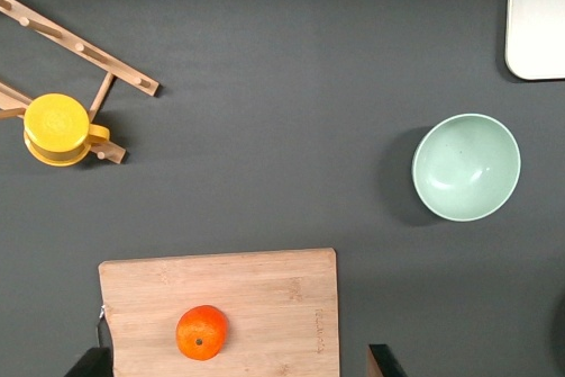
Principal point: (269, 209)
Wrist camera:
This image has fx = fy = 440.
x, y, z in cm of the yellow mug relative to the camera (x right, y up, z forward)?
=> (-23.2, 8.3, 48.0)
